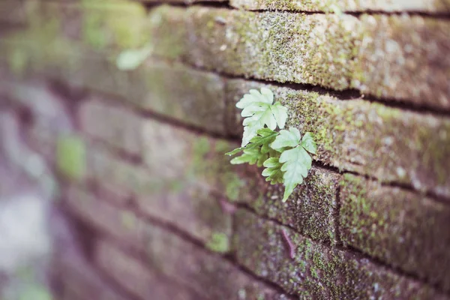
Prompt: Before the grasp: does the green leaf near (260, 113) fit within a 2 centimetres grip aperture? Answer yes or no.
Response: No

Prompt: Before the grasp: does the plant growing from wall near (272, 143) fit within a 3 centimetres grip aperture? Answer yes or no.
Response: No

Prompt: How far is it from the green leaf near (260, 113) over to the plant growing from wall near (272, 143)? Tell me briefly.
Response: 2.8 centimetres or so.

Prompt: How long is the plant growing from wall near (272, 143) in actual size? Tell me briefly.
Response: Around 8.3 centimetres long.

